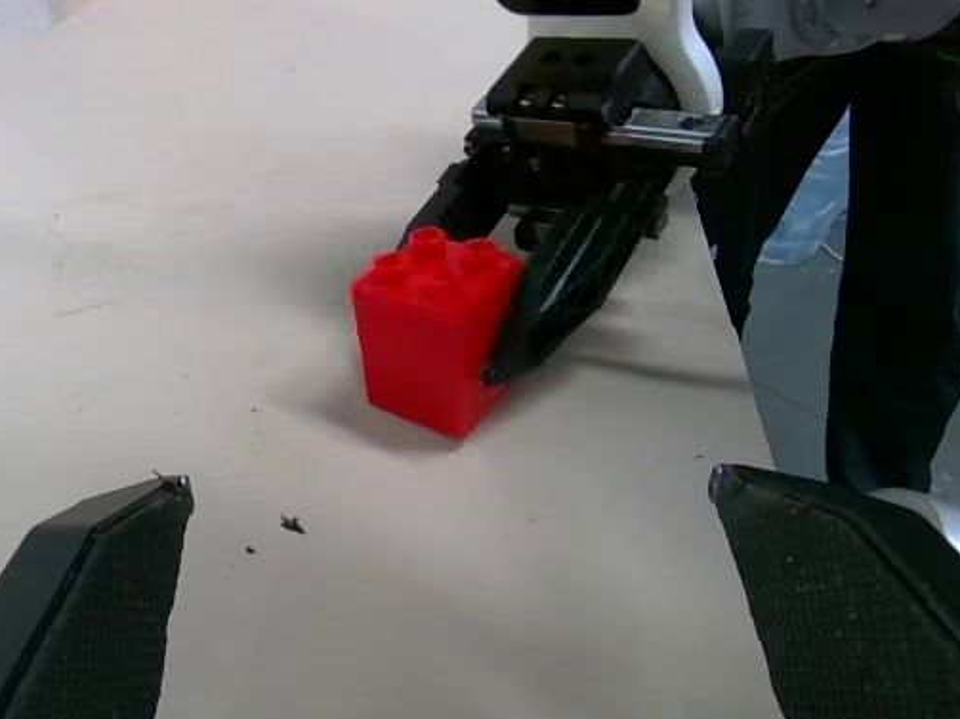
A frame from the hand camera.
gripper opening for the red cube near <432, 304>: 3.4 cm
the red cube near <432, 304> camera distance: 17.5 cm
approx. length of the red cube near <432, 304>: 4.8 cm
